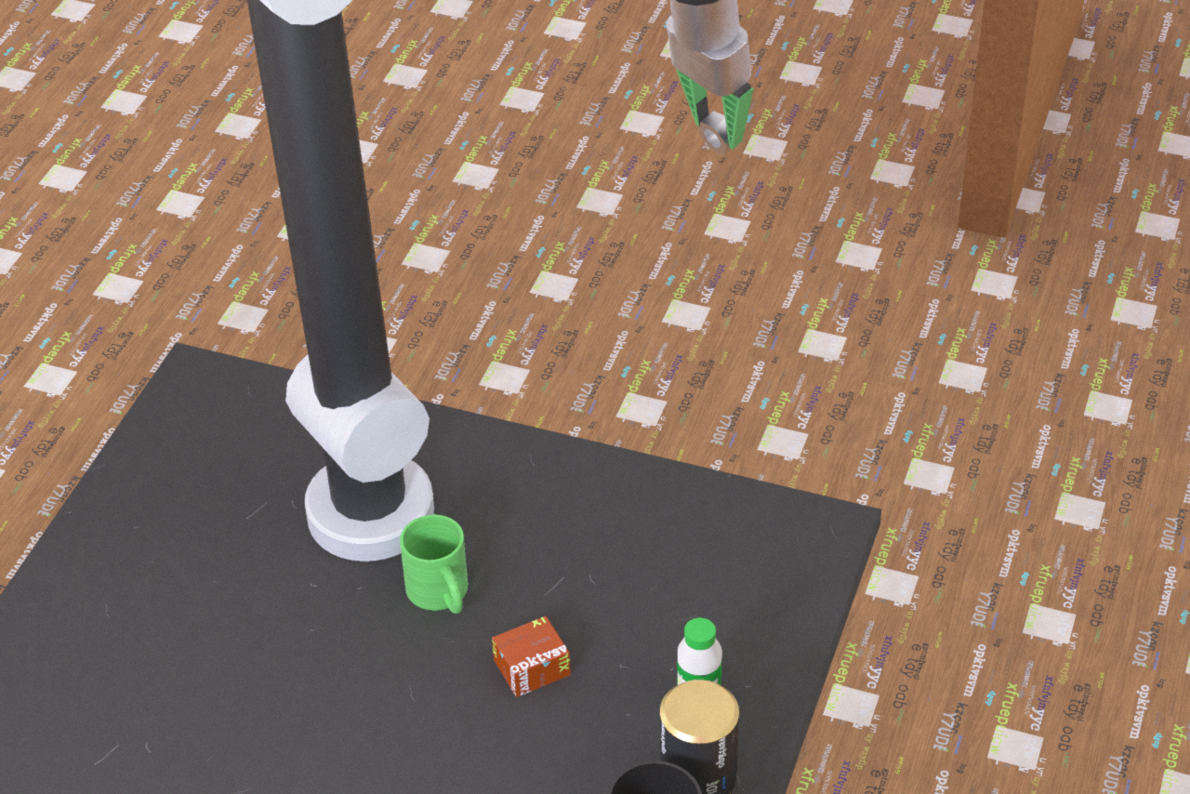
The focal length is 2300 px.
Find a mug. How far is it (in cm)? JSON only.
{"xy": [434, 562], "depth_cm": 233.5}
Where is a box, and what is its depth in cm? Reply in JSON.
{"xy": [531, 655], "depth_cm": 229.2}
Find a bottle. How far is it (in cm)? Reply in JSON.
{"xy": [699, 653], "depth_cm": 222.5}
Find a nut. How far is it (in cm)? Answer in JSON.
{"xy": [715, 132], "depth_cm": 244.7}
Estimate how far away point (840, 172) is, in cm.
428.6
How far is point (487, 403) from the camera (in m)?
3.868
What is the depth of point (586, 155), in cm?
433.7
